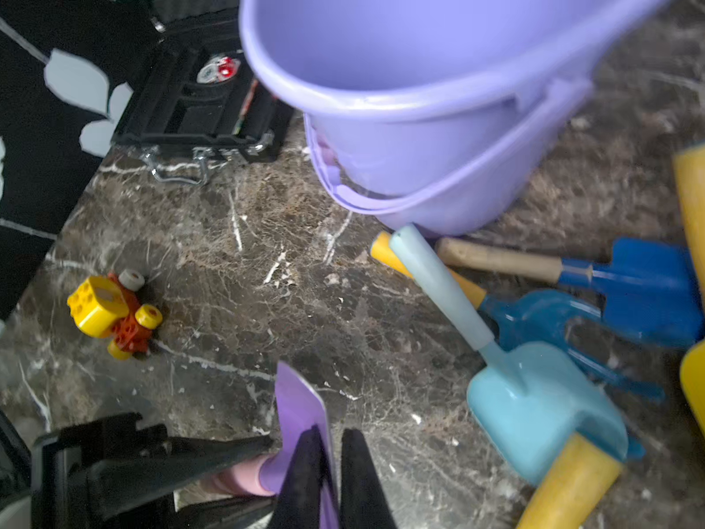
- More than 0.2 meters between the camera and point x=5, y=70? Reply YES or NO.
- YES
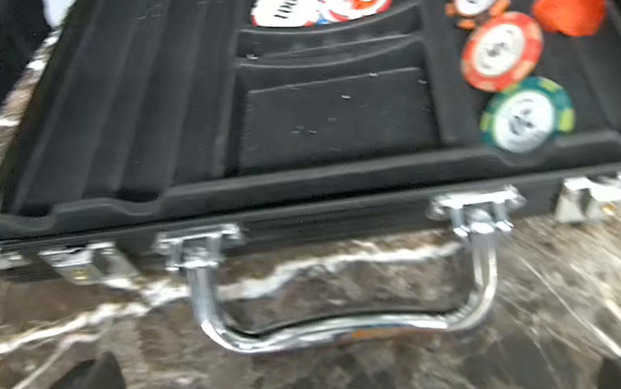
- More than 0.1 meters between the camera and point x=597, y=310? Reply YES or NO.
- YES
